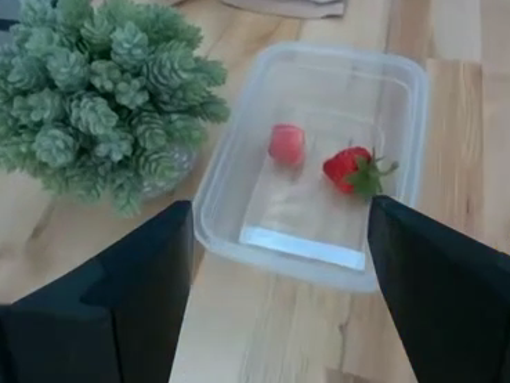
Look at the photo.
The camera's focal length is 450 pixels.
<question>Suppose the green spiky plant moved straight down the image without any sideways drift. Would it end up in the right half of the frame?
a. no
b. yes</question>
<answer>a</answer>
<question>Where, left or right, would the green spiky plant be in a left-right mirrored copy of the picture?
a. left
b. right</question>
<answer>b</answer>
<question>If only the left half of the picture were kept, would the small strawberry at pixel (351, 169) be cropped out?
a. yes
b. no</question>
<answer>a</answer>
